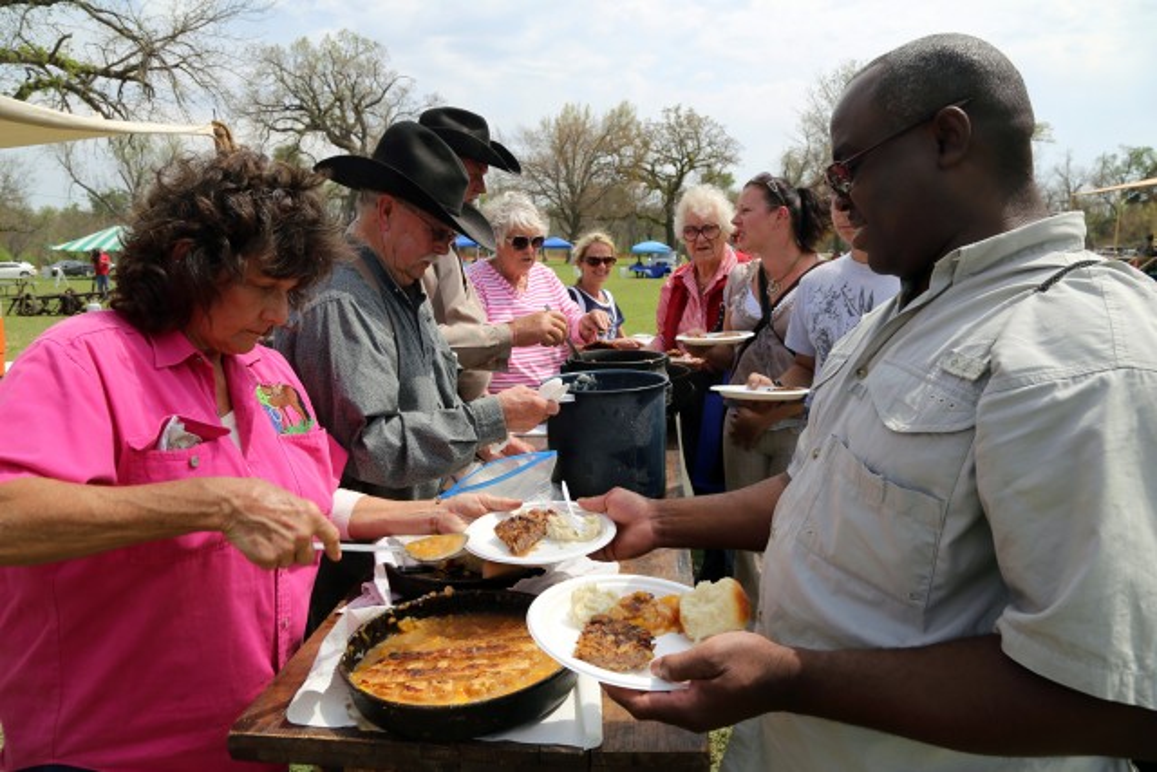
> Let me know the length of the black cowboy hat at (414, 176).
351 mm
> Any idea how wide the bread roll on plate at (714, 610) is?
84 mm
> Between the black cowboy hat at (414, 176) and the bread roll on plate at (714, 610), how far is it?
1059 mm
> Which of the black cowboy hat at (414, 176) or the white paper plate at (566, 630) is the shorter distance from the camera?
the white paper plate
